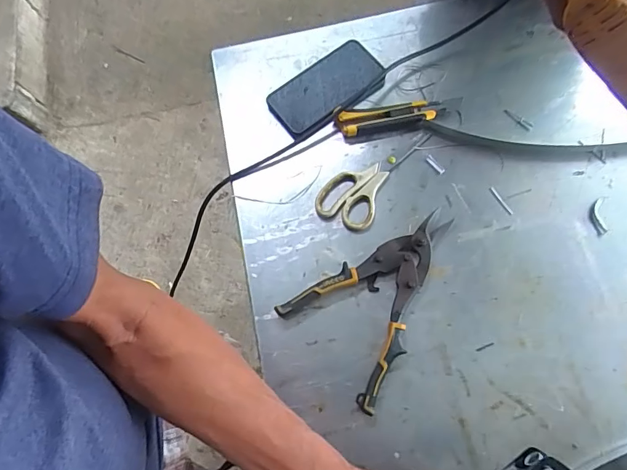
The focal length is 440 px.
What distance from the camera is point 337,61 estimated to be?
0.627 m

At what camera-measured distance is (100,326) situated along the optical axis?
1.047 feet

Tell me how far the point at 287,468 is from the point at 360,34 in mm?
583

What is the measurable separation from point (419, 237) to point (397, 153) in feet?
0.421

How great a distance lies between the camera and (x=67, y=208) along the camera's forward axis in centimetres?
27.9

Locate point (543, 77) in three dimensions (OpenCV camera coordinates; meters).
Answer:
(0.328, -0.225, 0.625)

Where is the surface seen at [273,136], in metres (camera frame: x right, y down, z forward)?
(-0.059, -0.144, 0.640)

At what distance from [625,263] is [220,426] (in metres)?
0.502

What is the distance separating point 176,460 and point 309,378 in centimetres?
16.9

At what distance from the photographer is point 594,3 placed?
35.5 centimetres

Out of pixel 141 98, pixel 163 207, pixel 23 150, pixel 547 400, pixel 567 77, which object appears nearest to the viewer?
pixel 23 150

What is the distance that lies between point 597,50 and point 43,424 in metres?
0.515

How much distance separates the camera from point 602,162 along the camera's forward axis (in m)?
0.575

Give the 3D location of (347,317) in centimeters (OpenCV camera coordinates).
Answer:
(4.1, 10.0, 53.1)

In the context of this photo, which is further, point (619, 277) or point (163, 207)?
point (163, 207)

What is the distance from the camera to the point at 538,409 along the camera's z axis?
1.602ft

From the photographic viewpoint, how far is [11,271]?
0.232m

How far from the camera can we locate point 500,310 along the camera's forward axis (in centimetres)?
52.5

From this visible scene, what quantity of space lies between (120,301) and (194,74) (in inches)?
58.97

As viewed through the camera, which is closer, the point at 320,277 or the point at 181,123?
the point at 320,277

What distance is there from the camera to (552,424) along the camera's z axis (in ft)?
1.584

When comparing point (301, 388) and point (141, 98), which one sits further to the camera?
point (141, 98)

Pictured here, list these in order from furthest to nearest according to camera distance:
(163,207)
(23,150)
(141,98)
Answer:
(141,98) > (163,207) > (23,150)
